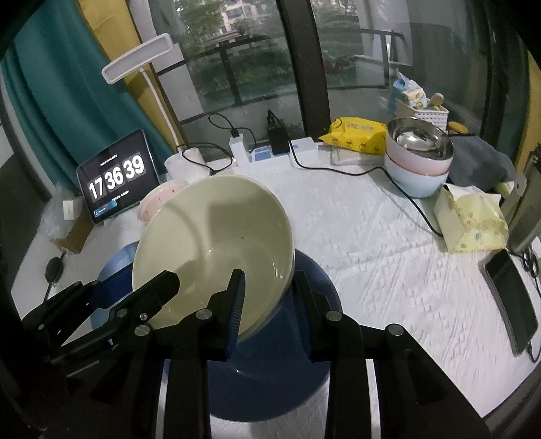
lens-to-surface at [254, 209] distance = 16cm.
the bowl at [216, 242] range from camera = 18cm.
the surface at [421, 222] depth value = 26cm.
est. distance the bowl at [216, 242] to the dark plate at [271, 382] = 16cm.
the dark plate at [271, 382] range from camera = 17cm.
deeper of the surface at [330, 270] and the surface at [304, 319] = The surface at [330, 270].
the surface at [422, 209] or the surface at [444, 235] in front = The surface at [444, 235].
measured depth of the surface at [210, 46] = 133cm.
